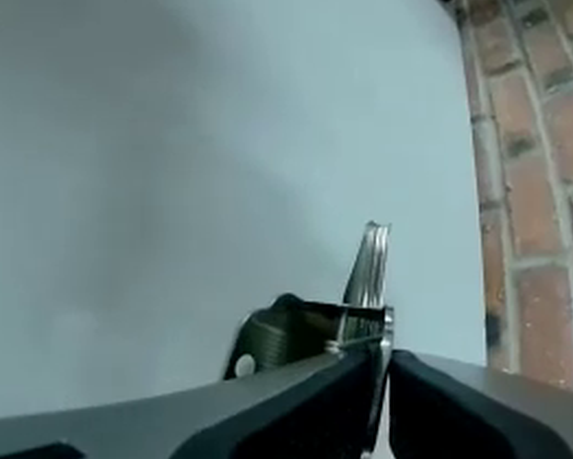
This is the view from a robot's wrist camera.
How far is the spot at (x=547, y=250) away from the spot at (x=460, y=101)? (Unit: mm)
Answer:
Around 205mm.
How far is the spot at (x=204, y=158) away from the spot at (x=125, y=184)? (Unit: mm)
Answer:
Around 33mm.
How far is the spot at (x=495, y=25) away from the spot at (x=250, y=178)? (Unit: mm)
Answer:
Around 455mm.
Is the spot at (x=125, y=184) more distant from the camera than 200mm? Write 1 for yes and 0 for no.
Answer:
0
Which of these two is further from the camera: the spot at (x=348, y=182), the spot at (x=204, y=158)?
Answer:
That would be the spot at (x=348, y=182).
